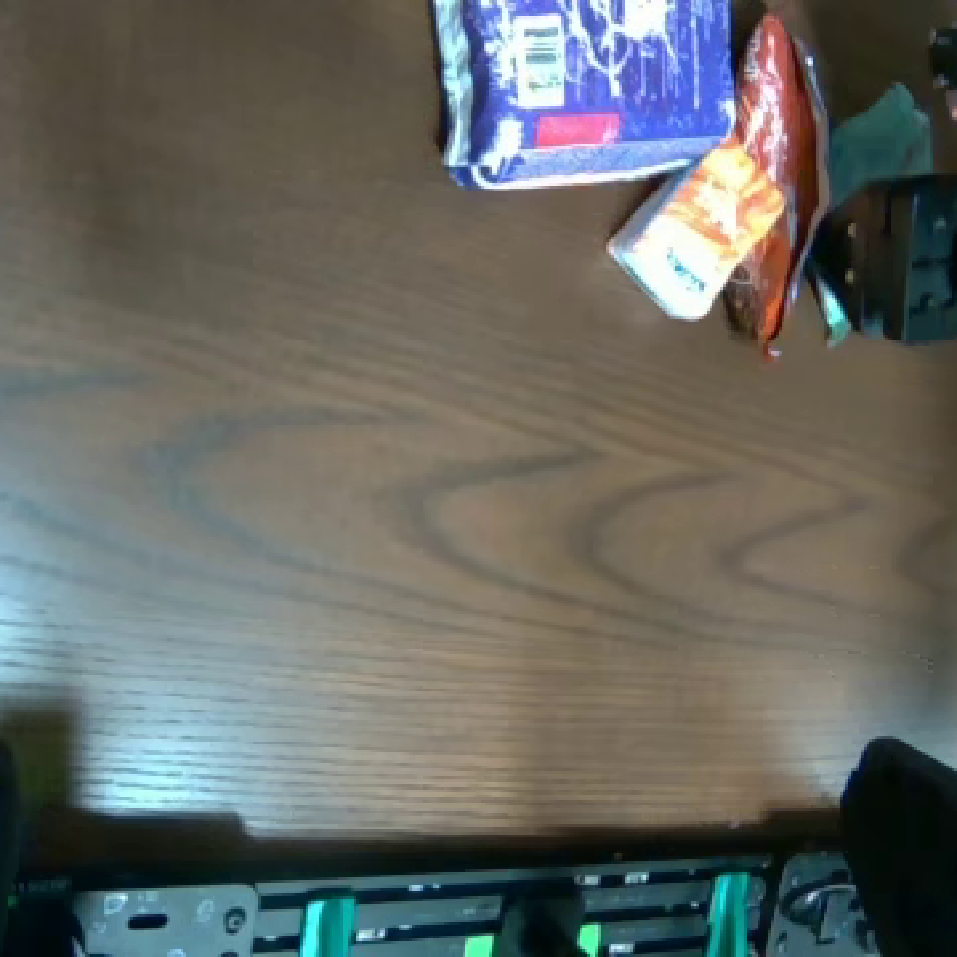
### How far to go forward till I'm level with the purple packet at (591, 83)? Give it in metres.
Approx. 0.312 metres.

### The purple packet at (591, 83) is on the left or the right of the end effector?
Right, I think.

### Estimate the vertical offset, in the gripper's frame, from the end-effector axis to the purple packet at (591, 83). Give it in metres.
It's 0.063 metres up.

